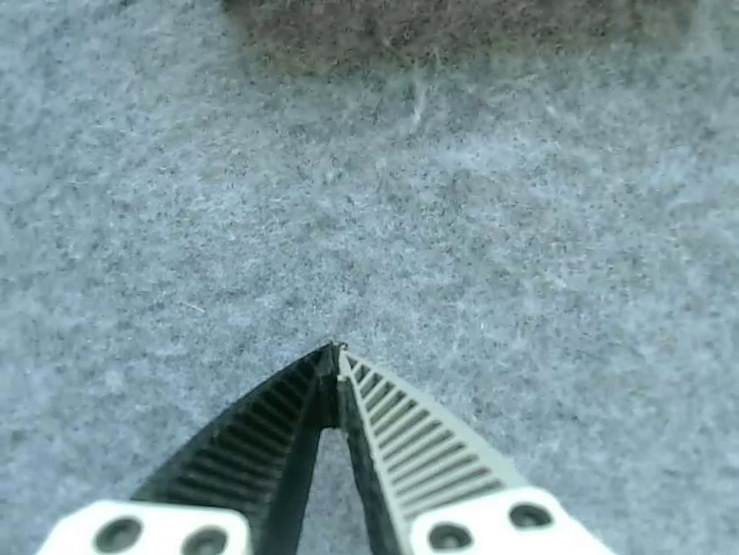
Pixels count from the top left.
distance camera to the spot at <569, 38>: 14.3 cm
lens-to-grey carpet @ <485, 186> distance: 14.0 cm
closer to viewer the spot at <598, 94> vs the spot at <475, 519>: the spot at <475, 519>
